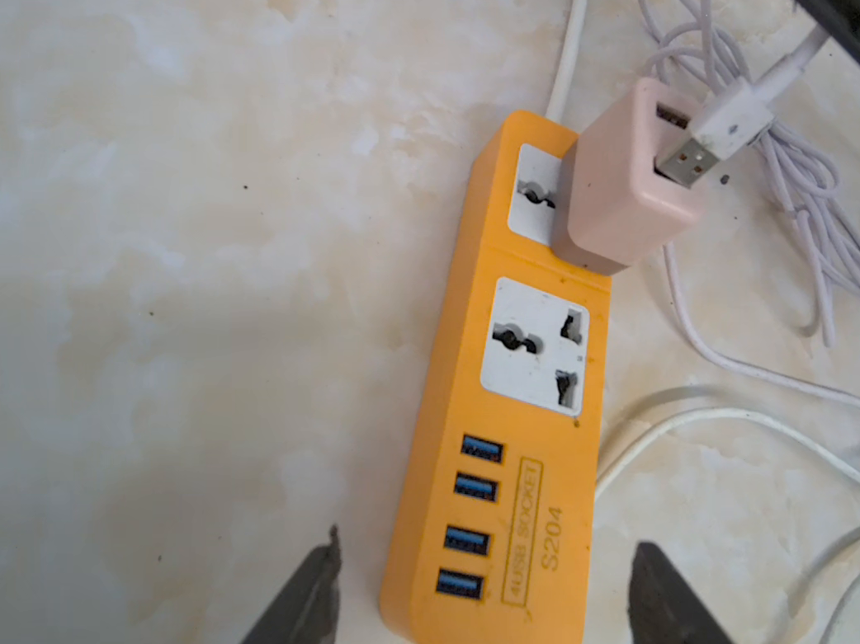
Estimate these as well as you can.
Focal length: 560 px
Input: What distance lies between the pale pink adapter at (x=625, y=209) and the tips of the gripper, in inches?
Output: Around 3.6 inches to the pale pink adapter at (x=625, y=209).
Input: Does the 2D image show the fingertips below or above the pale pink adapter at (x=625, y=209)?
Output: The fingertips appear below the pale pink adapter at (x=625, y=209) in the 2D image.
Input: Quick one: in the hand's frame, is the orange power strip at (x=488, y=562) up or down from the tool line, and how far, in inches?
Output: The gripper's vertical error to the orange power strip at (x=488, y=562), expressed in its own frame, is 1.5 inches down.
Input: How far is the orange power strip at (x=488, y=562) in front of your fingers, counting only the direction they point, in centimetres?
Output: It's 3.1 centimetres.
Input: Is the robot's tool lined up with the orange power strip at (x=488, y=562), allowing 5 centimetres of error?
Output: yep
